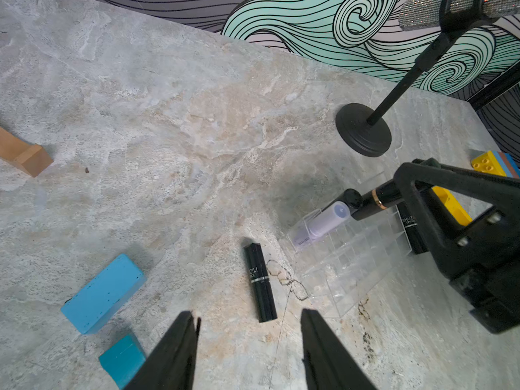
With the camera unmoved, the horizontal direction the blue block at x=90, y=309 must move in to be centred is right.
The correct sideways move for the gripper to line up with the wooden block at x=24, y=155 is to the left.
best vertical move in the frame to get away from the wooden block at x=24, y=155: down
